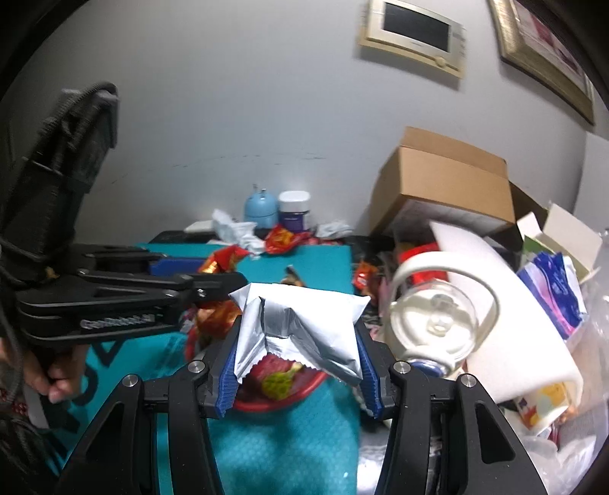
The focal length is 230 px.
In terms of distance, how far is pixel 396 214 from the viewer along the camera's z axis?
366 mm

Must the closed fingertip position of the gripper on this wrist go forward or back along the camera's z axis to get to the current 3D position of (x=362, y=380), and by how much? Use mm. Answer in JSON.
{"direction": "back", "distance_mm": 48}

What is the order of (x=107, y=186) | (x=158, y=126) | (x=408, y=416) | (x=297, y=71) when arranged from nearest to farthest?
(x=408, y=416)
(x=297, y=71)
(x=158, y=126)
(x=107, y=186)

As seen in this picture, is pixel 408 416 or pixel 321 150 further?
pixel 321 150

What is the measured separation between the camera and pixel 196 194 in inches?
23.03

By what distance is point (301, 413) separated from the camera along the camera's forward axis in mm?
224

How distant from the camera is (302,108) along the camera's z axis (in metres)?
0.434

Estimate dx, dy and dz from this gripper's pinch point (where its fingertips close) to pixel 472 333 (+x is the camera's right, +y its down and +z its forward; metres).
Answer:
(0.132, 0.020, 0.009)

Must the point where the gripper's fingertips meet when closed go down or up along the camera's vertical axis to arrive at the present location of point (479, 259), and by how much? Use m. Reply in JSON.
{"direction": "up", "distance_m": 0.037}

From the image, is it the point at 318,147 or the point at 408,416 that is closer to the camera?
the point at 408,416

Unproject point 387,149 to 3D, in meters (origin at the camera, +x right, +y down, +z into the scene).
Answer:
(0.195, -0.244, 0.454)

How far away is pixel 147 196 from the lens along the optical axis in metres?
0.609

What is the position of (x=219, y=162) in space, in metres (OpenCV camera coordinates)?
(-0.200, -0.245, 0.527)

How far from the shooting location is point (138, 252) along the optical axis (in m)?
0.147

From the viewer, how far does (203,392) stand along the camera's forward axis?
0.219 ft

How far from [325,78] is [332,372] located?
52.4cm

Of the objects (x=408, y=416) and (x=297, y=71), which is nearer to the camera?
(x=408, y=416)

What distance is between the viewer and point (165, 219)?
64.6 centimetres

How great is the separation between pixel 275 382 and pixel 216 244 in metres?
0.419

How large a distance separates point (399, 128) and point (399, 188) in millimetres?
228

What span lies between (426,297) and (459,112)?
0.488 m

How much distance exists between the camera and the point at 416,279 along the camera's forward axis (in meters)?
0.305

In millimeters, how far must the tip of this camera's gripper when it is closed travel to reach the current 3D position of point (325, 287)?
275

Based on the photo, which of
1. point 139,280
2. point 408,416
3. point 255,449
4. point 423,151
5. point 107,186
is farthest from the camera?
point 107,186

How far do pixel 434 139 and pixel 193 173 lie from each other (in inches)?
22.08

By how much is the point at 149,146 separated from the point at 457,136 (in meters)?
0.805

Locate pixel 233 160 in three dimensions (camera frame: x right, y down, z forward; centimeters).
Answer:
(-16.2, -24.3, 52.1)
